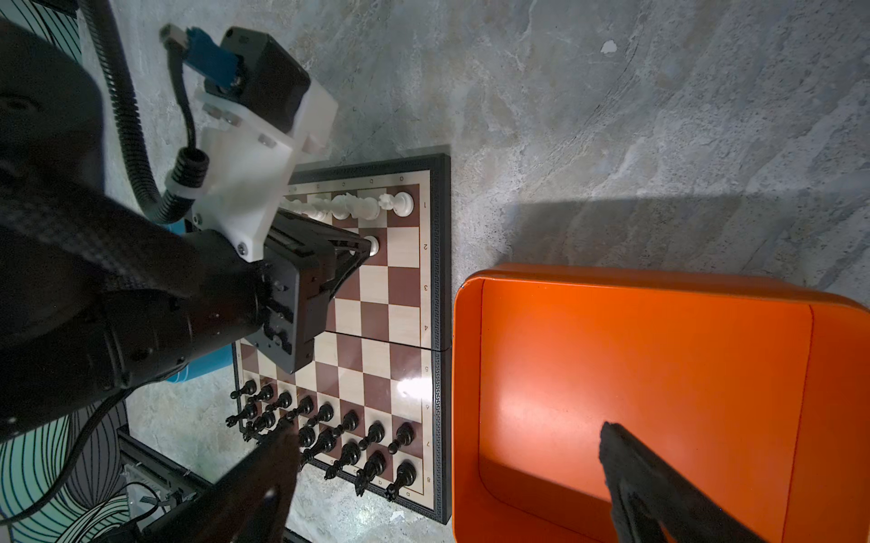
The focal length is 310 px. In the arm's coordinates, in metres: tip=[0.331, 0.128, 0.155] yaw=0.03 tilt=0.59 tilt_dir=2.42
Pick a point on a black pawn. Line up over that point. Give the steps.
Black pawn: at (406, 473)
Where the gripper would land: (531, 326)
Error right in the picture ≈ -0.102 m
Error up in the picture ≈ -0.130 m
Picture right, in the arm's axes = (cos(yaw), sin(yaw)) = (cos(0.03), sin(0.03)) = (1.000, 0.030)
Picture up, in the arm's axes = (-sin(yaw), cos(yaw)) = (-0.030, 1.000)
Move = error right × picture right + error up × picture up = -0.102 × (1.000, 0.030) + (-0.130) × (-0.030, 1.000) = (-0.098, -0.133) m
Goal = tip + move = (0.331, 0.128) + (-0.098, -0.133) = (0.233, -0.005) m
Length of the move = √((-0.098)² + (-0.133)²) = 0.165 m
Lined up already (within 0.02 m)? 0.165 ≥ 0.02, so no
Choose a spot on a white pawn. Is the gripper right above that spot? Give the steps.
White pawn: at (400, 202)
Where the gripper would land: (531, 326)
Error right in the picture ≈ -0.098 m
Error up in the picture ≈ 0.087 m
Picture right, in the arm's axes = (cos(yaw), sin(yaw)) = (cos(0.03), sin(0.03)) = (1.000, 0.030)
Picture up, in the arm's axes = (-sin(yaw), cos(yaw)) = (-0.030, 1.000)
Move = error right × picture right + error up × picture up = -0.098 × (1.000, 0.030) + 0.087 × (-0.030, 1.000) = (-0.101, 0.084) m
Goal = tip + move = (0.331, 0.128) + (-0.101, 0.084) = (0.230, 0.212) m
Length of the move = √((-0.101)² + 0.084²) = 0.131 m
Lined up (within 0.02 m)? 0.131 ≥ 0.02, so no
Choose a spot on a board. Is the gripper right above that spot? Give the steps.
Board: at (379, 370)
Where the gripper would land: (531, 326)
Error right in the picture ≈ -0.132 m
Error up in the picture ≈ -0.050 m
Picture right, in the arm's axes = (cos(yaw), sin(yaw)) = (cos(0.03), sin(0.03)) = (1.000, 0.030)
Picture up, in the arm's axes = (-sin(yaw), cos(yaw)) = (-0.030, 1.000)
Move = error right × picture right + error up × picture up = -0.132 × (1.000, 0.030) + (-0.050) × (-0.030, 1.000) = (-0.131, -0.054) m
Goal = tip + move = (0.331, 0.128) + (-0.131, -0.054) = (0.200, 0.074) m
Length of the move = √((-0.131)² + (-0.054)²) = 0.142 m
Lined up (within 0.02 m)? 0.142 ≥ 0.02, so no
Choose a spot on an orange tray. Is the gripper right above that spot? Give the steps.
Orange tray: at (726, 364)
Where the gripper would land: (531, 326)
Error right in the picture ≈ 0.111 m
Error up in the picture ≈ -0.009 m
Picture right, in the arm's axes = (cos(yaw), sin(yaw)) = (cos(0.03), sin(0.03)) = (1.000, 0.030)
Picture up, in the arm's axes = (-sin(yaw), cos(yaw)) = (-0.030, 1.000)
Move = error right × picture right + error up × picture up = 0.111 × (1.000, 0.030) + (-0.009) × (-0.030, 1.000) = (0.111, -0.006) m
Goal = tip + move = (0.331, 0.128) + (0.111, -0.006) = (0.442, 0.122) m
Length of the move = √(0.111² + (-0.006)²) = 0.111 m
Lined up (within 0.02 m)? 0.111 ≥ 0.02, so no
